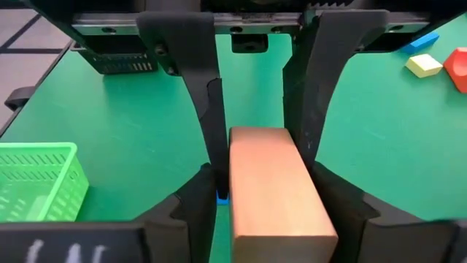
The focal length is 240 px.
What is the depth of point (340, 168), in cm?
25.1
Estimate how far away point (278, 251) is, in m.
0.066
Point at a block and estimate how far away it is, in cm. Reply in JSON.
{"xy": [282, 229], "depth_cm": 6.5}
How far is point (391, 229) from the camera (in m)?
0.051
